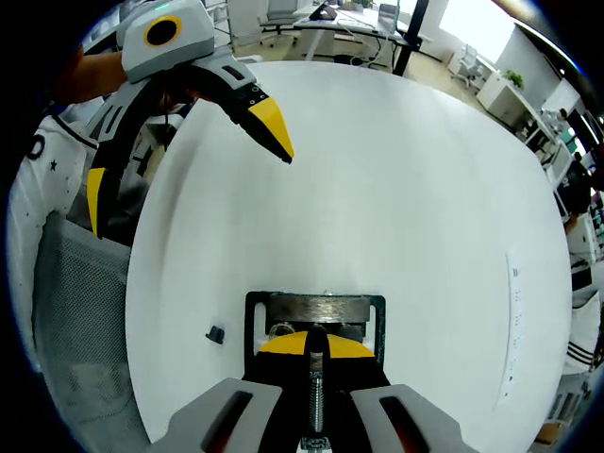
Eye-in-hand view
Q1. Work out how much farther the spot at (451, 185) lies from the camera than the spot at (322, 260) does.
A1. 1.7 in

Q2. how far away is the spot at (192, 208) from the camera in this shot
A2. 8.3 in

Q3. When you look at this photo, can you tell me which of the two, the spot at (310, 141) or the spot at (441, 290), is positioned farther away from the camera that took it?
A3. The spot at (310, 141)

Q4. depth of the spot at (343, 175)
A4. 9.2 in

